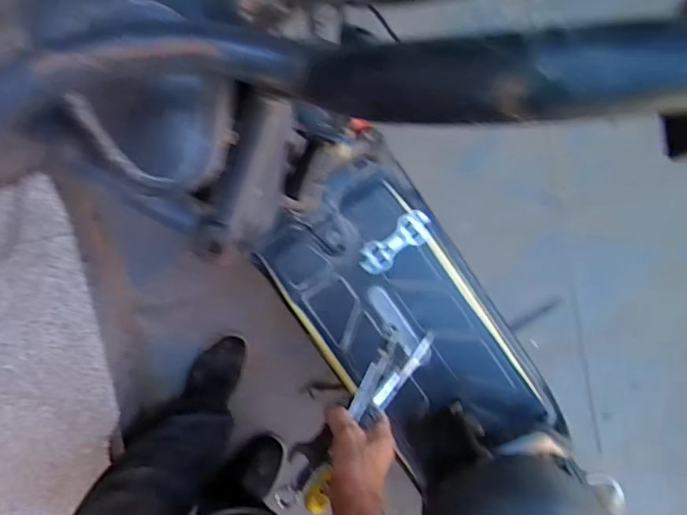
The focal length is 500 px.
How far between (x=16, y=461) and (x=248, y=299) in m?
0.504

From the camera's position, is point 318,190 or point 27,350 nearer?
point 318,190

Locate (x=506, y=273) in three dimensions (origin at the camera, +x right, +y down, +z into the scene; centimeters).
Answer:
(42.3, 4.2, 129.9)

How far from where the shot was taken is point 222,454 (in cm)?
103.2

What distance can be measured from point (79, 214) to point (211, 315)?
32.6 cm

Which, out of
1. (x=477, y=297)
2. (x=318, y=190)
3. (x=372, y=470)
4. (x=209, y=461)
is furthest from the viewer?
(x=209, y=461)

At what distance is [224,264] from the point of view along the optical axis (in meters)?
1.079

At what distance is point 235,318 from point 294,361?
15.6 cm

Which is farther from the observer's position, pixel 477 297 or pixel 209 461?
pixel 209 461

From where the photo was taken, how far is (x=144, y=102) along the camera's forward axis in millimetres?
269

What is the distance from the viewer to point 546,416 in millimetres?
827

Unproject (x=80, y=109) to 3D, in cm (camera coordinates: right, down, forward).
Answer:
(-12.9, -7.3, 24.5)

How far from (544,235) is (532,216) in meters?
0.064

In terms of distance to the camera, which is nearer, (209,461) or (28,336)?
(28,336)

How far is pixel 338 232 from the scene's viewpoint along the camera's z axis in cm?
78.0

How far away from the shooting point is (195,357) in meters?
1.062

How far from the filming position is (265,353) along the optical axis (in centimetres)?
106.7

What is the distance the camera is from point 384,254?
0.792 meters

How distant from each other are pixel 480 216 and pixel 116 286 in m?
0.942

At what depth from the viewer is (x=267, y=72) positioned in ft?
0.590

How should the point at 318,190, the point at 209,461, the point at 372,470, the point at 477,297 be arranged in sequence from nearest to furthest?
the point at 372,470 → the point at 318,190 → the point at 477,297 → the point at 209,461

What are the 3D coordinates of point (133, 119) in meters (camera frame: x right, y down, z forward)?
(-0.114, -0.075, 0.270)

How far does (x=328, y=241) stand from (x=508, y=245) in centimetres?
69.4
